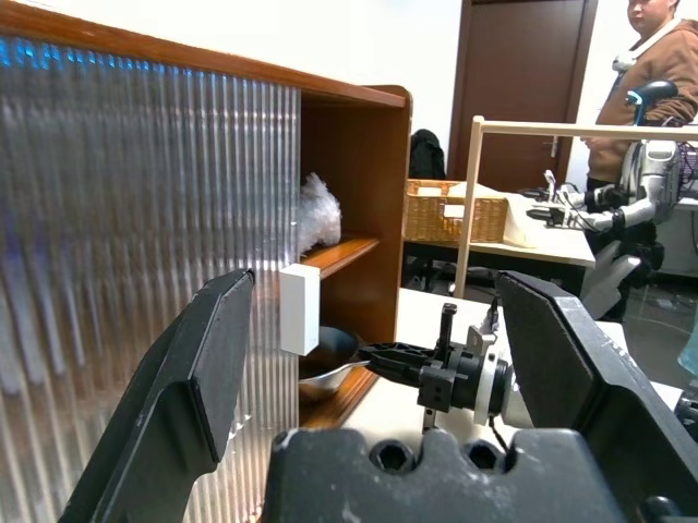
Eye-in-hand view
Operator: please estimate depth for point [37, 34]
[a] 22.0 cm
[b] 5.5 cm
[c] 8.7 cm
[d] 13.9 cm
Robot: d
Operator: Looking at this photo, what's the depth of point [510, 398]?
[a] 21.8 cm
[b] 34.5 cm
Robot: b
Operator: please estimate depth for point [628, 429]
[a] 11.5 cm
[b] 3.9 cm
[c] 19.7 cm
[d] 6.7 cm
Robot: d
Operator: What's the camera depth reading for point [118, 442]?
[a] 13.3 cm
[b] 6.1 cm
Robot: b
Operator: How far off is point [70, 92] from whoever took this picture?
[a] 16.4 cm
[b] 26.0 cm
Robot: a
Operator: Report the depth value at point [289, 398].
[a] 19.6 cm
[b] 53.5 cm
[c] 32.4 cm
[d] 11.9 cm
Robot: c
Operator: I want to know how far point [289, 398] is from point [36, 268].
[a] 20.4 cm
[b] 7.3 cm
[c] 4.4 cm
[d] 12.2 cm
Robot: a
Operator: please estimate depth for point [36, 268]
[a] 16.3 cm
[b] 10.3 cm
Robot: a
